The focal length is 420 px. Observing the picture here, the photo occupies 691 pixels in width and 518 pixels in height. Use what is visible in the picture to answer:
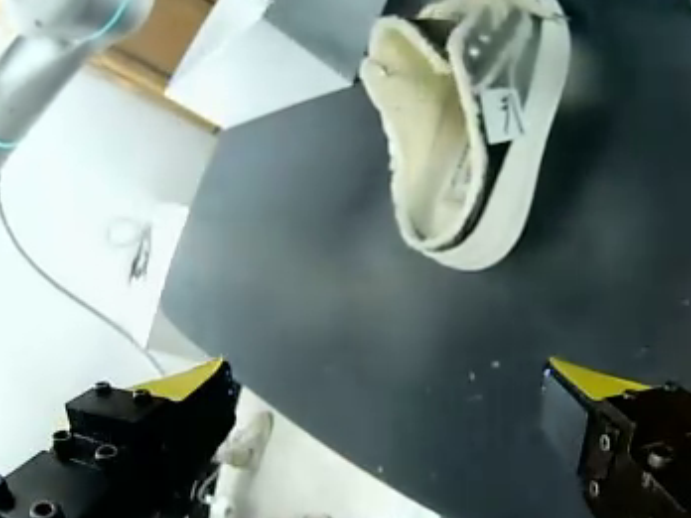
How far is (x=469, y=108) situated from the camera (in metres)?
0.219

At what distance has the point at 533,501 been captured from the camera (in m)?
0.195

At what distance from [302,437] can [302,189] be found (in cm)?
120.9

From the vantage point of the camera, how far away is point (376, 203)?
374 millimetres

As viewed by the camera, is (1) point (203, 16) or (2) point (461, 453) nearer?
(2) point (461, 453)

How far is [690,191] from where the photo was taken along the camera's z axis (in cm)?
17.7

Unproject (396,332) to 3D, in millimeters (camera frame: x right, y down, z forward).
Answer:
(37, 56, 311)

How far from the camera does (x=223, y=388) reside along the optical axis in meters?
0.108

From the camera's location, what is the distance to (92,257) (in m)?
1.362

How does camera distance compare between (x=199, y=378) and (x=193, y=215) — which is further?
(x=193, y=215)

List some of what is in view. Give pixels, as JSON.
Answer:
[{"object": "shoe", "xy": [467, 126]}]

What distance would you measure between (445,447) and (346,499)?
3.810 ft

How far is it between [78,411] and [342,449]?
10.86 inches

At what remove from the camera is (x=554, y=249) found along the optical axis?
237mm

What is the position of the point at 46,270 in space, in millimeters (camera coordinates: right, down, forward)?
(-1103, 72, 1259)

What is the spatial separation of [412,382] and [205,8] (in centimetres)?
153.7

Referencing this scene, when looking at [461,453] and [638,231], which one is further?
[461,453]

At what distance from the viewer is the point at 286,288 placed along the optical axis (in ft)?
1.420
